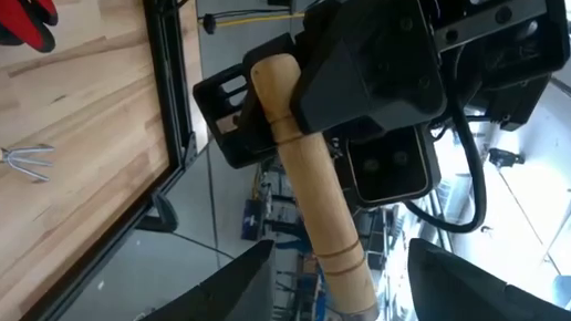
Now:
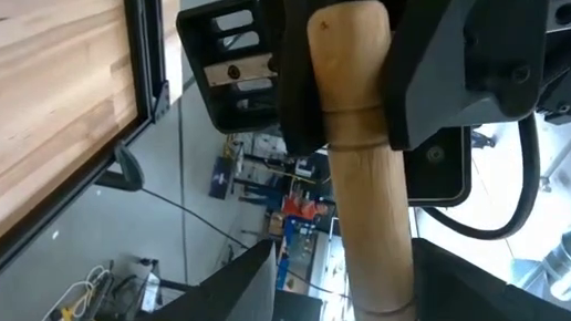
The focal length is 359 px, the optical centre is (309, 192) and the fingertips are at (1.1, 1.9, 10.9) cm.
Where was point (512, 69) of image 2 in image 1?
[418, 80]
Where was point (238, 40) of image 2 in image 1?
[239, 97]
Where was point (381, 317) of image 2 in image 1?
[332, 257]
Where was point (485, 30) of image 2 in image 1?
[391, 60]
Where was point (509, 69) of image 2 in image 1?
[416, 81]
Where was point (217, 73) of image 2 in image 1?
[225, 123]
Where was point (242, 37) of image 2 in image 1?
[241, 94]
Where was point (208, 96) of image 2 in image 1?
[222, 142]
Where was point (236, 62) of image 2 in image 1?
[237, 113]
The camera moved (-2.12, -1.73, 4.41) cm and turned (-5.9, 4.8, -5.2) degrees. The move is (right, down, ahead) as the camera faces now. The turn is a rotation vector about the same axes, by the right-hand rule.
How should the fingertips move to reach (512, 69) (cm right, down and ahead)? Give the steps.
In image 1: (418, 80)
Lens distortion: small
Corrected for the turn = (418, 80) rotated by (5.9, -4.8, 5.2) degrees = (401, 50)
Parallax in x = 401 − 512 = -111 px
Pixels from centre = 401 − 309 = 92 px
Depth = (focal length × move right − pixels from centre × move ahead) ÷ parallax = (359 × (-2.12) − 92 × 4.41) ÷ (-111) = (-761.08 − 405.72) ÷ (-111) = -1166.8 ÷ (-111) = 10.5 cm
Right of the camera = (x − centre x) × depth ÷ focal length = (512 − 309) × 10.5 ÷ 359 = 5.9 cm
Down from the camera = (y − centre y) × depth ÷ focal length = (69 − 192) × 10.5 ÷ 359 = -3.6 cm
From the fingertips = (right, down, depth) − fingertips = (5.9, -3.6, 10.5) − (1.1, 1.9, 10.9) = (4.8, -5.5, -0.4) cm
Between the fingers? no
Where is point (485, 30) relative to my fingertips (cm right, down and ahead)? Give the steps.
In image 1: (391, 60)
Lens distortion: small
Corrected for the turn = (391, 60) rotated by (5.9, -4.8, 5.2) degrees = (376, 26)
Parallax in x = 376 − 485 = -109 px
Pixels from centre = 376 − 309 = 67 px
Depth = (focal length × move right − pixels from centre × move ahead) ÷ parallax = (359 × (-2.12) − 67 × 4.41) ÷ (-109) = (-761.08 − 295.47) ÷ (-109) = -1056.55 ÷ (-109) = 9.7 cm
Right of the camera = (x − centre x) × depth ÷ focal length = (485 − 309) × 9.7 ÷ 359 = 4.8 cm
Down from the camera = (y − centre y) × depth ÷ focal length = (30 − 192) × 9.7 ÷ 359 = -4.4 cm
From the fingertips = (right, down, depth) − fingertips = (4.8, -4.4, 9.7) − (1.1, 1.9, 10.9) = (3.7, -6.3, -1.2) cm
Between the fingers? no
